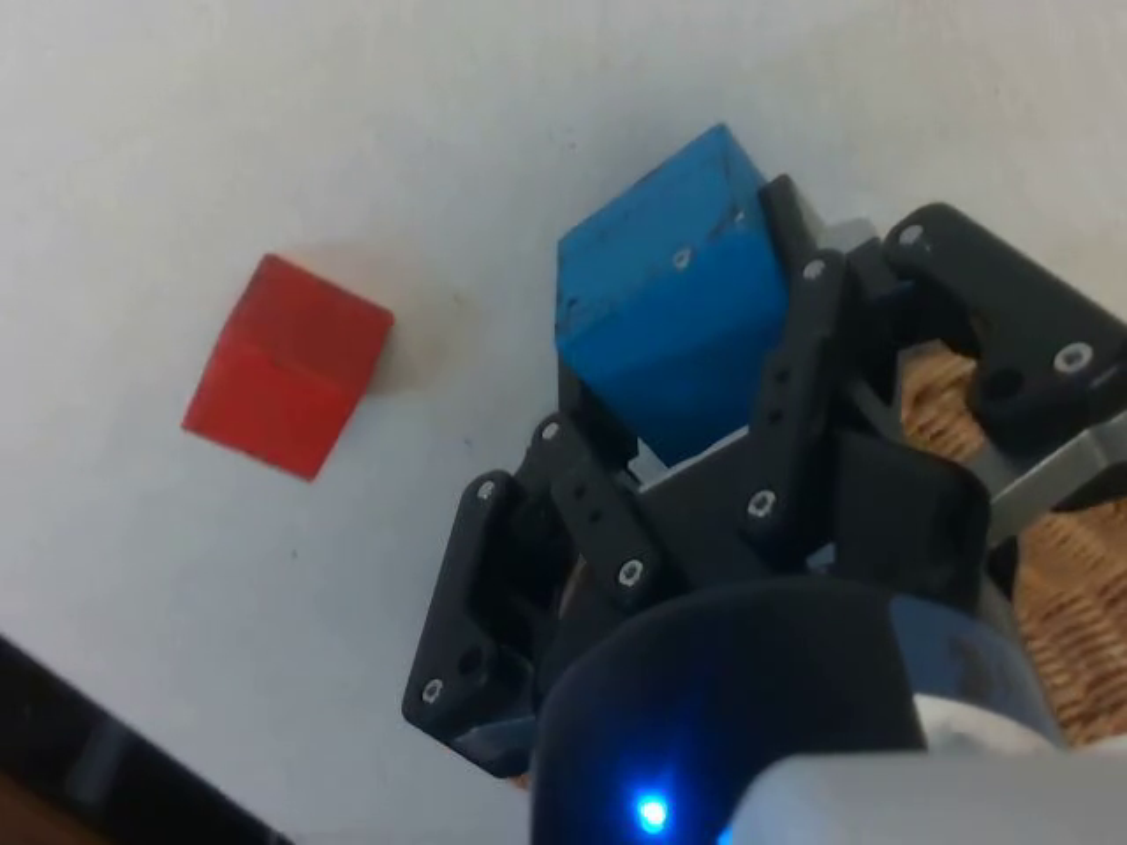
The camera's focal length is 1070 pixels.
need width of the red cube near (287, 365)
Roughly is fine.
5 cm or so.
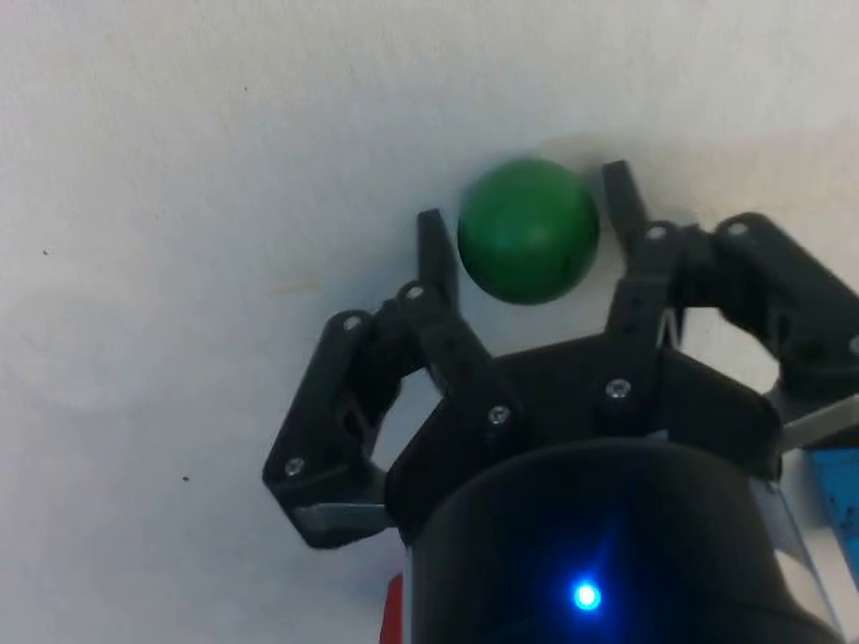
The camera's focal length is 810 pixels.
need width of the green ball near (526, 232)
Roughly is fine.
4 cm or so.
